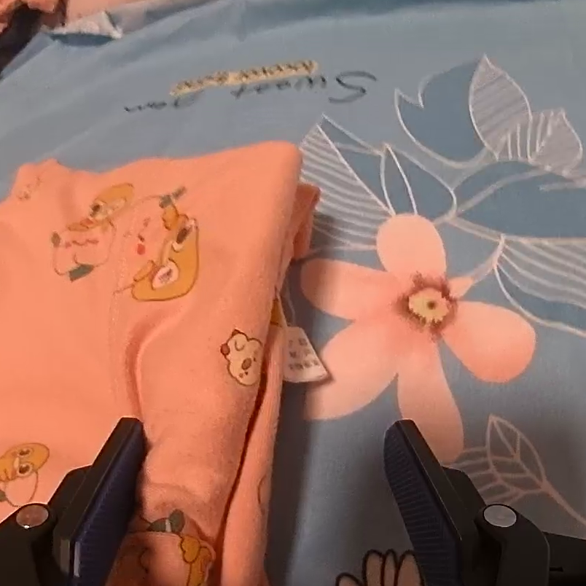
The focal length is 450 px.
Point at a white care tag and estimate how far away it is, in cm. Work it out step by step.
Location: (305, 358)
Edge pixels: (306, 334), (306, 383)
Size in the image = 383 - 334 = 49 px
Actual size ~ 1.7 cm
Distance = focal length * actual size / size in the image = 450 * 1.7 / 49 = 15.6 cm
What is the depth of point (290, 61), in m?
0.253
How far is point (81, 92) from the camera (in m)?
0.326
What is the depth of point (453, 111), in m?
0.190
